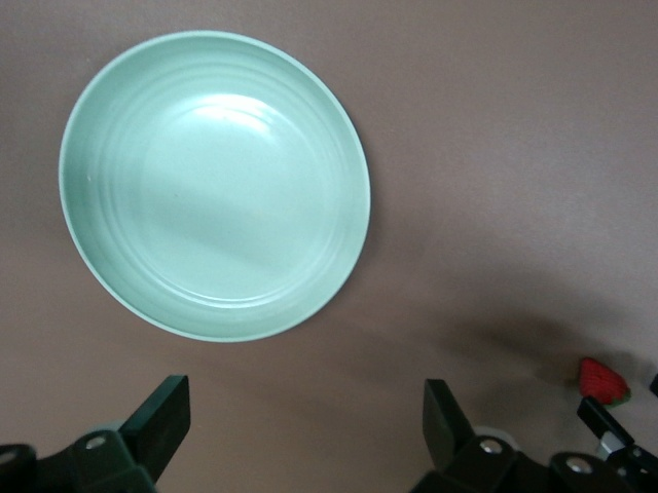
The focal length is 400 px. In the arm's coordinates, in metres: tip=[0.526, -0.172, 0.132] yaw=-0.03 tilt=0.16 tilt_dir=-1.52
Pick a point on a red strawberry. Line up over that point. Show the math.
Red strawberry: pixel (599, 382)
Where the gripper would land: (314, 301)
Offset right in the image ≈ 0.211 m
Offset up in the image ≈ -0.072 m
Image right, in the arm's axes = (cos(yaw), sin(yaw)) = (cos(-0.03), sin(-0.03)) = (1.000, -0.030)
Image up, in the arm's axes = (-sin(yaw), cos(yaw)) = (0.030, 1.000)
Move = offset right × image right + offset up × image up = 0.211 × (1.000, -0.030) + (-0.072) × (0.030, 1.000) = (0.209, -0.078) m
Goal = tip + move = (0.526, -0.172) + (0.209, -0.078) = (0.735, -0.250) m
Distance to move = √(0.209² + (-0.078)²) = 0.223 m
Lined up to begin with (within 0.02 m)? 0.223 ≥ 0.02, so no
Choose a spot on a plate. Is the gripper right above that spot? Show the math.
Plate: pixel (216, 185)
Where the gripper would land: (314, 301)
Offset right in the image ≈ -0.065 m
Offset up in the image ≈ 0.079 m
Image right, in the arm's axes = (cos(yaw), sin(yaw)) = (cos(-0.03), sin(-0.03)) = (1.000, -0.030)
Image up, in the arm's axes = (-sin(yaw), cos(yaw)) = (0.030, 1.000)
Move = offset right × image right + offset up × image up = -0.065 × (1.000, -0.030) + 0.079 × (0.030, 1.000) = (-0.063, 0.081) m
Goal = tip + move = (0.526, -0.172) + (-0.063, 0.081) = (0.463, -0.091) m
Distance to move = √((-0.063)² + 0.081²) = 0.103 m
Lined up (within 0.02 m)? 0.103 ≥ 0.02, so no
